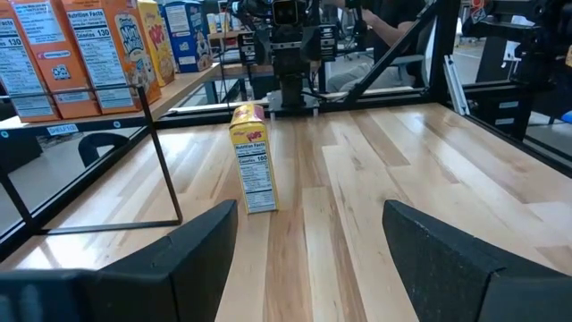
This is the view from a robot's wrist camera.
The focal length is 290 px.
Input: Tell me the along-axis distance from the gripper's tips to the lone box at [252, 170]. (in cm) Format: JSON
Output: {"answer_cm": 23.1}
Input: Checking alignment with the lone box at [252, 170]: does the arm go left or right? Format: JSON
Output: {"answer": "left"}
